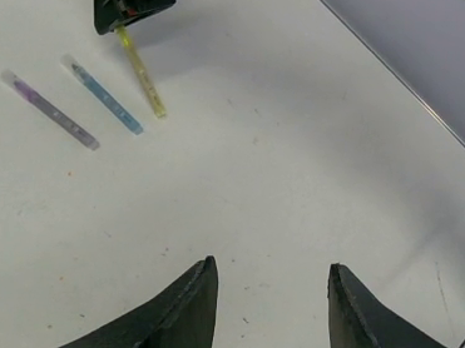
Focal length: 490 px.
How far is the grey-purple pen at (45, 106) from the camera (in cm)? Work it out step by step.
Real span ≈ 12.7 cm
Edge pixels: (2, 72), (97, 148)
Apparent span = √((97 − 2)² + (148 − 72)²) = 122 px
Depth = focal length × real span / apparent span = 490 × 12.7 / 122 = 51.0 cm
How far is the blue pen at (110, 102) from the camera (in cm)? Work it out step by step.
Real span ≈ 12.5 cm
Edge pixels: (64, 57), (141, 133)
Apparent span = √((141 − 64)² + (133 − 57)²) = 108 px
Depth = focal length × real span / apparent span = 490 × 12.5 / 108 = 56.7 cm
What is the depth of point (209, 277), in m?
0.132
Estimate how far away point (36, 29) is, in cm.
54.5
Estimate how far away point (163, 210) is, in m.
0.498
